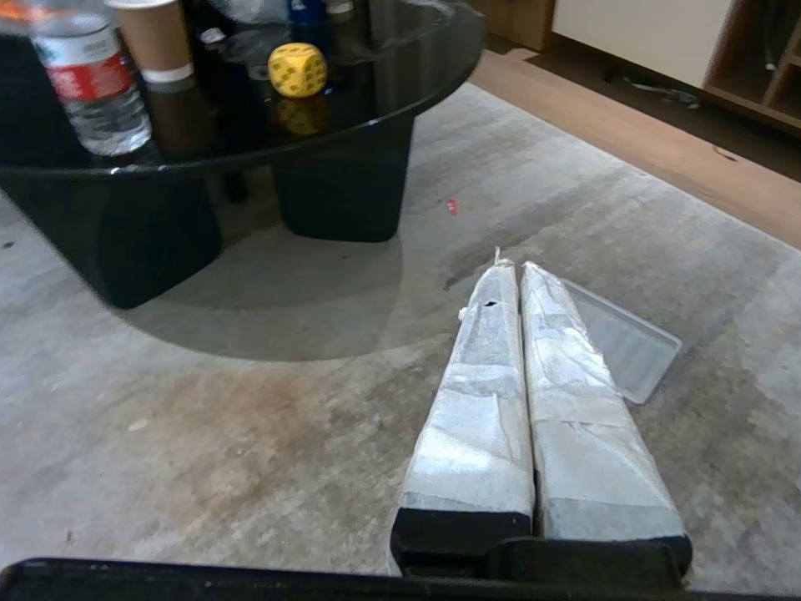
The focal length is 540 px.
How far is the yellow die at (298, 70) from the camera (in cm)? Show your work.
Actual span ≈ 7.0 cm
Edges: (269, 70), (326, 70)
Apparent span = 326 - 269 = 57 px
Depth = focal length * actual span / apparent span = 540 * 7.0 / 57 = 66.3 cm
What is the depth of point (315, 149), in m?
0.61
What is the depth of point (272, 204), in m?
1.23
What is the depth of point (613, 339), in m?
1.00
